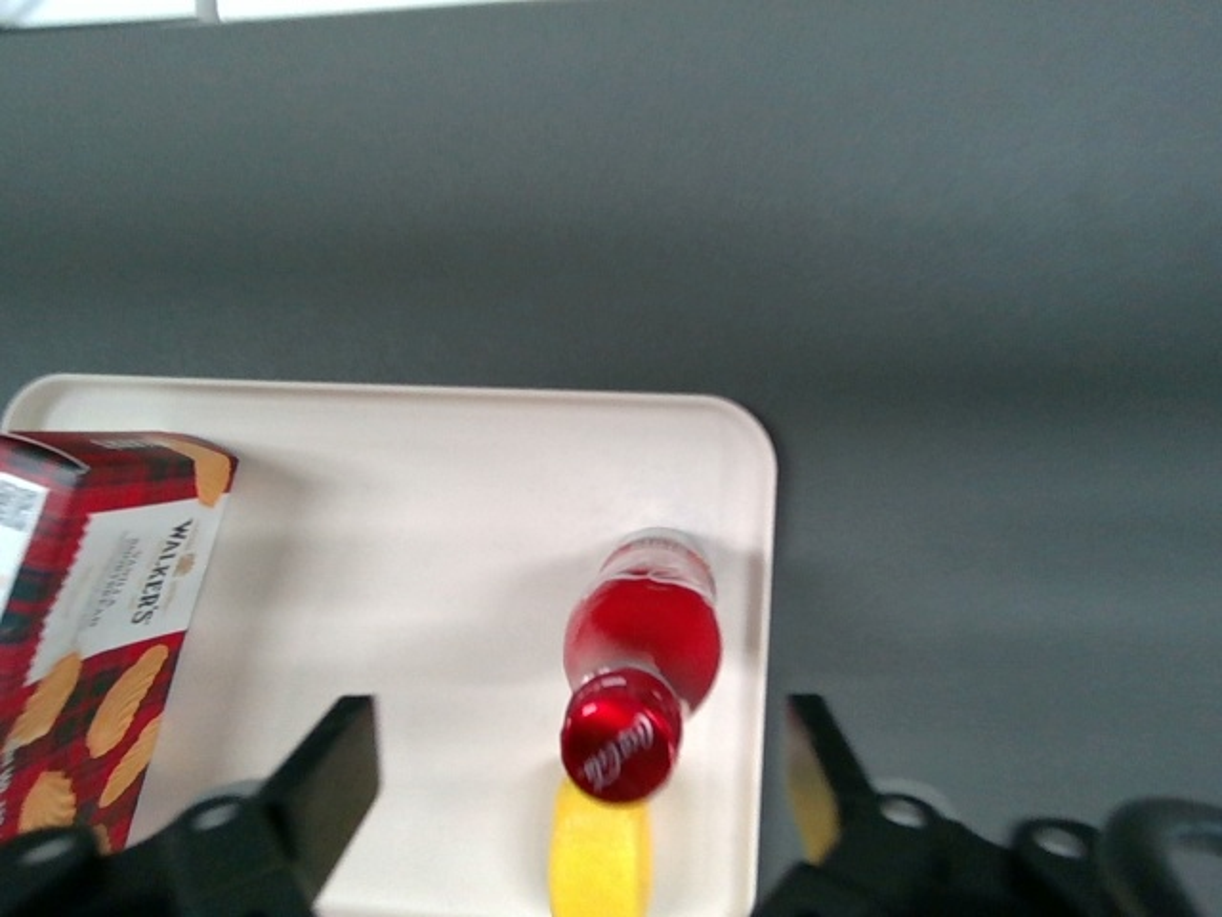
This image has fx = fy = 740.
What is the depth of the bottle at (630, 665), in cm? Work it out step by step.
Actual size: about 4.7 cm
Endpoints: (563, 664), (716, 667)
Size in pixels = sqrt((716 - 563)^2 + (667 - 664)^2) = 153 px
Distance from the camera = focal length * actual size / size in pixels = 740 * 4.7 / 153 = 22.7 cm
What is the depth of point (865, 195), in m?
0.337
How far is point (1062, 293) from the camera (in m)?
0.332
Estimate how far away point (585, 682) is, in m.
0.172
